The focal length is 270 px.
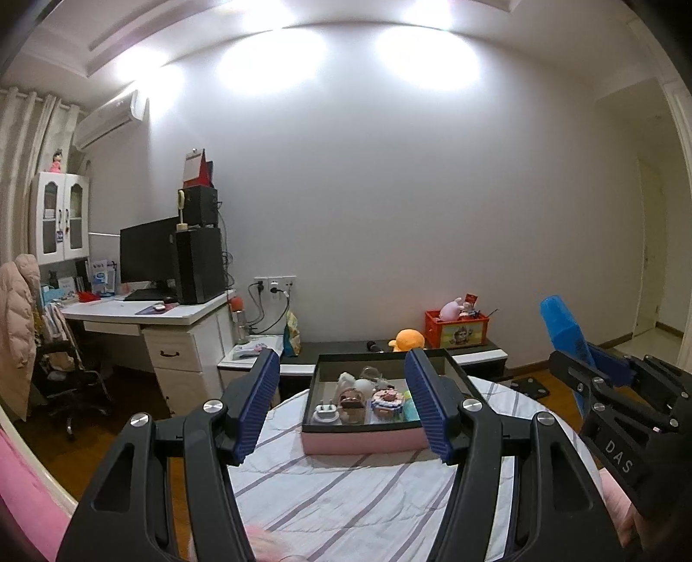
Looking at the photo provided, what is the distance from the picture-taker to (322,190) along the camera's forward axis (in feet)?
4.54

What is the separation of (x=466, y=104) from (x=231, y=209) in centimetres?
160.3

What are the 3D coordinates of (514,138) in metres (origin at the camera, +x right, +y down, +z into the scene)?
(1.162, -0.977, 1.290)

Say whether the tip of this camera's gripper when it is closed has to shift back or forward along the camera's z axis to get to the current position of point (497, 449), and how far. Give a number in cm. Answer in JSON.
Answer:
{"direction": "back", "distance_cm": 7.8}

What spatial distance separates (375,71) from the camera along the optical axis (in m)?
1.24

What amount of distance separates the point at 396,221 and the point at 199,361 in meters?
1.21

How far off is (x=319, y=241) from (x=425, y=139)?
86.3 centimetres

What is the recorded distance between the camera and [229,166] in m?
1.36

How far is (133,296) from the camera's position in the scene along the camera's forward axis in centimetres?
130.0

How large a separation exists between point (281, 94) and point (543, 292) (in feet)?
7.05

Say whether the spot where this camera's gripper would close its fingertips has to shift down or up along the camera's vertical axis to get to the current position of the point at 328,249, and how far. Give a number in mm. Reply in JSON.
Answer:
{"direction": "up", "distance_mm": 226}

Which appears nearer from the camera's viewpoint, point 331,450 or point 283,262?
point 331,450

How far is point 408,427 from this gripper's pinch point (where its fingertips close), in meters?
0.26

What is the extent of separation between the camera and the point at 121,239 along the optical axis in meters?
1.28

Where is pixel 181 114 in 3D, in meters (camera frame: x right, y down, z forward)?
(-1.070, -1.153, 1.293)

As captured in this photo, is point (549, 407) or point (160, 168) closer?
point (549, 407)

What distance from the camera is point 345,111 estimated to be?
1297 mm

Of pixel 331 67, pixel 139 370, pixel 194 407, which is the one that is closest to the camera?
pixel 194 407

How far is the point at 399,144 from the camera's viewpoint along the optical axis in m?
1.33

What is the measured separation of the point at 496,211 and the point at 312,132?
1.18 m

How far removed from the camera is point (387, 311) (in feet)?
4.92

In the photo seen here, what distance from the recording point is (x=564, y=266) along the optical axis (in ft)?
4.70

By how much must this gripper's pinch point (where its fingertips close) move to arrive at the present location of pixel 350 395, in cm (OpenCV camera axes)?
(1.7, 14.7, 28.1)

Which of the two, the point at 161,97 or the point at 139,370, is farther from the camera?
the point at 139,370

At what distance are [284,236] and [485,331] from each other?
4.035 ft

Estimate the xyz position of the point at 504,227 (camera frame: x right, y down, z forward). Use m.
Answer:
(1.020, -0.355, 1.402)

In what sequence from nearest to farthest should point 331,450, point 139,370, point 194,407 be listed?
point 331,450, point 194,407, point 139,370
